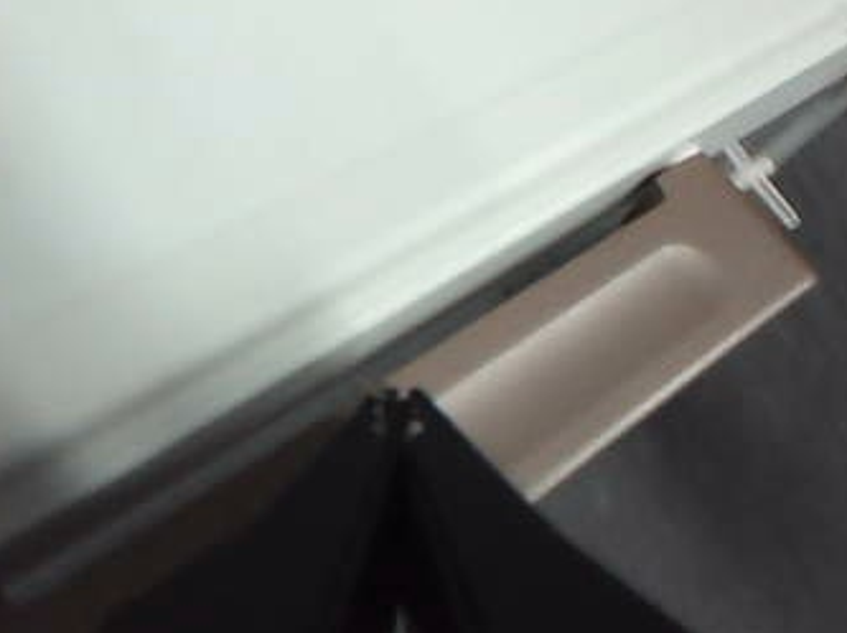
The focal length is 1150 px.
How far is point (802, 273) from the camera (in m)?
0.169
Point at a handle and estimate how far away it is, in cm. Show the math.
Pixel: (632, 324)
Opposite edges: (559, 272), (661, 403)
Apparent size = √((661 − 559)² + (403 − 272)²) = 166 px
Actual size ≈ 2.2 cm
Distance = focal length × actual size / apparent size = 1150 × 2.2 / 166 = 15.2 cm
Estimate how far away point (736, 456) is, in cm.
38.1
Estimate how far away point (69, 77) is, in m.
0.137
